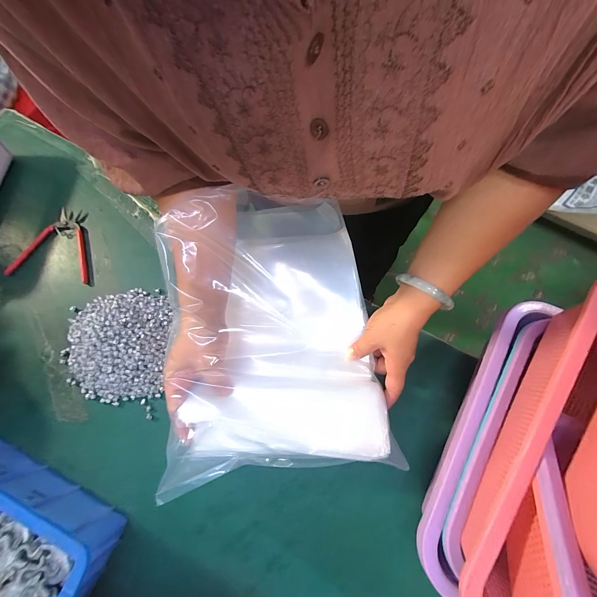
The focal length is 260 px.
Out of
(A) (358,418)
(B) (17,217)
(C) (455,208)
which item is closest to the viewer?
(C) (455,208)

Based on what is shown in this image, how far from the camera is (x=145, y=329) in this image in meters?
0.375

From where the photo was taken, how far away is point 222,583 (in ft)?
1.023

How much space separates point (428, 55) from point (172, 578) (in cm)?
53.7

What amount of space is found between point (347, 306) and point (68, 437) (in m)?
0.424

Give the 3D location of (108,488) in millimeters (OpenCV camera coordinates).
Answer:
(-247, 247, 345)

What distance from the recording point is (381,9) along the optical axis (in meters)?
0.121

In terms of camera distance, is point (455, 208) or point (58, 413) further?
point (58, 413)

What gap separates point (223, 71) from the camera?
148mm

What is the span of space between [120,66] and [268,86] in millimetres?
92

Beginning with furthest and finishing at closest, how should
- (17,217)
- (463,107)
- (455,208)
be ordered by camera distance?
(17,217)
(455,208)
(463,107)

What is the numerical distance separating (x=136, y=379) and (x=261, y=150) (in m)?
0.344

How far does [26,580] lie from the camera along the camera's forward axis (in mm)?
286

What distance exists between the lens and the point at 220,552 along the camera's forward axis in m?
0.321

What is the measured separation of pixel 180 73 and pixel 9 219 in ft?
1.813

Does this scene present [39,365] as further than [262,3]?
Yes

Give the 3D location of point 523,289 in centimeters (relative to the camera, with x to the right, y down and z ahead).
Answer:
(97.8, -3.9, 115.2)

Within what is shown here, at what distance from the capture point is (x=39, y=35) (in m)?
0.143

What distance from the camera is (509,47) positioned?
0.122 metres

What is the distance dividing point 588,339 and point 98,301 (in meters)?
0.573

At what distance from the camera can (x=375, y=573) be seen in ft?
1.020

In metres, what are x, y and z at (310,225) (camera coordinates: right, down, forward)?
(0.019, -0.114, 0.412)

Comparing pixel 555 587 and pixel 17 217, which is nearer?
pixel 555 587
